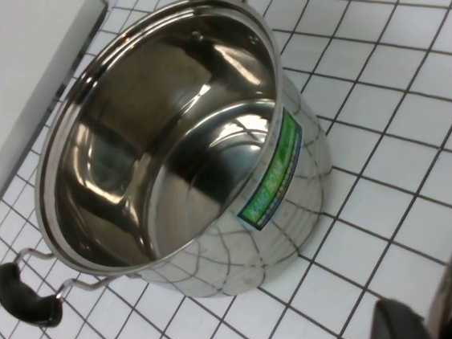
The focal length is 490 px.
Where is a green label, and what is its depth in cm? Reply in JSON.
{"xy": [272, 173], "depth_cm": 31.6}
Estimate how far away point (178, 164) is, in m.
0.49
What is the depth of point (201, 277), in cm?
35.0
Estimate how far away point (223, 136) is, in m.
0.48
